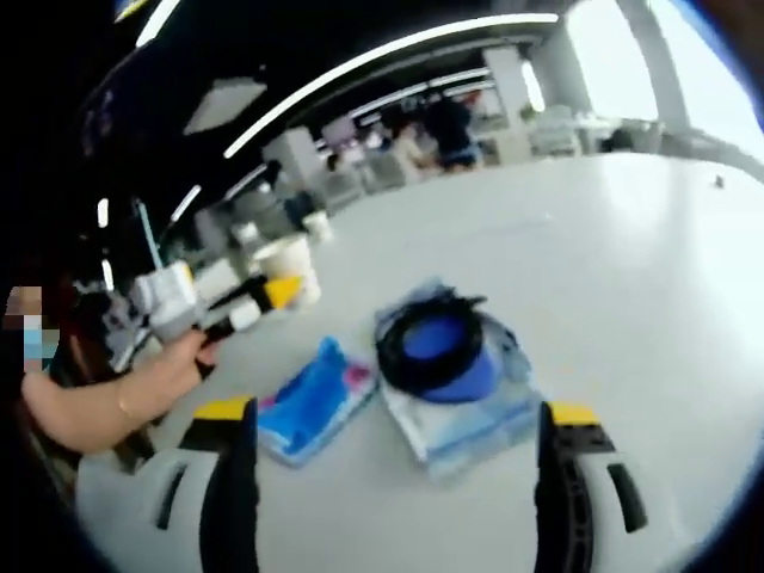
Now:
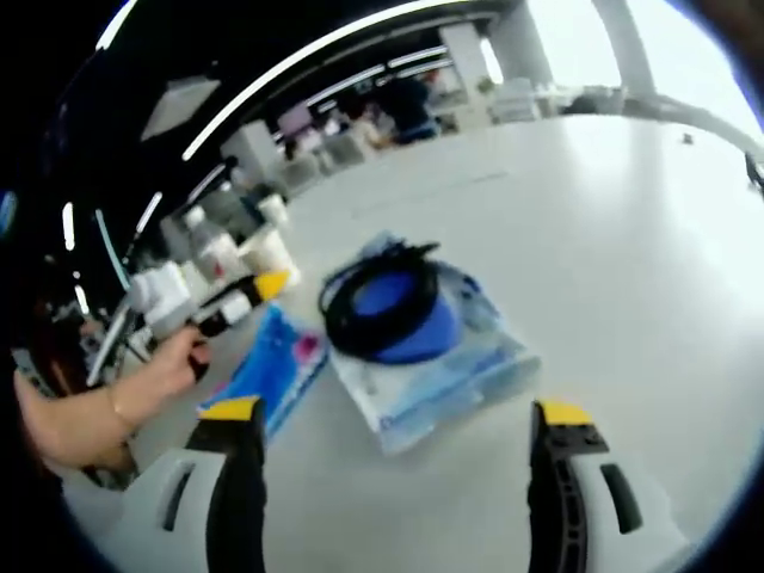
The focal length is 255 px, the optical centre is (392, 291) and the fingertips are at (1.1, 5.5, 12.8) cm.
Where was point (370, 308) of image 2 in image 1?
[421, 351]
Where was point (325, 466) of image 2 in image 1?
[369, 485]
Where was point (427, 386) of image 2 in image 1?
[467, 425]
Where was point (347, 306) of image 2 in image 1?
[398, 344]
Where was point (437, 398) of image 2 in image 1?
[475, 436]
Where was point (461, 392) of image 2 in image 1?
[496, 434]
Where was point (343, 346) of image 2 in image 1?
[394, 381]
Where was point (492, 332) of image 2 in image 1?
[524, 384]
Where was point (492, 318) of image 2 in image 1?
[525, 371]
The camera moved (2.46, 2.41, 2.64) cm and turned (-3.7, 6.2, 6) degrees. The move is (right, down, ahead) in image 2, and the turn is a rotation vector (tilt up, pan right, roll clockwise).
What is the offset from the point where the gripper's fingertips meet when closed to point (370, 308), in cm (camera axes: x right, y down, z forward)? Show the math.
Match in image 1: (421, 351)
Lens distortion: small
Without the rotation = (421, 351) rotated by (3.7, -6.2, -6) degrees = (398, 332)
Disparity in x = 398 - 370 = 28 px
Pixels from centre = 398 - 392 = 6 px
Depth = (focal length * move right - pixels from centre * move ahead) / disparity = (255 * 2.46 - 6 * 2.64) / 28 = (627.3 - 15.84) / 28 = 611.46 / 28 = 21.8 cm
Right of the camera = (x - centre x) * depth / focal length = (370 - 392) * 21.8 / 255 = -1.9 cm
Down from the camera = (y - centre y) * depth / focal length = (308 - 291) * 21.8 / 255 = 1.5 cm
Offset = (right, down, depth) - fingertips = (-1.9, 1.5, 21.8) - (1.1, 5.5, 12.8) = (-3.0, -4.0, 9.0) cm
If I closed now, would that point be between the fingertips? no
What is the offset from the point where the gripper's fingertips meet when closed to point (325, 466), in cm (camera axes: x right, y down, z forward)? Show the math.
Match in image 1: (369, 485)
Lens distortion: too large to triangulate
Depth ~ 13.7 cm
Right of the camera ~ -4.5 cm
Down from the camera ~ 11.7 cm
Offset = (right, down, depth) - fingertips = (-4.5, 11.7, 13.7) - (1.1, 5.5, 12.8) = (-5.6, 6.2, 0.9) cm
If I closed now, would that point be between the fingertips? no
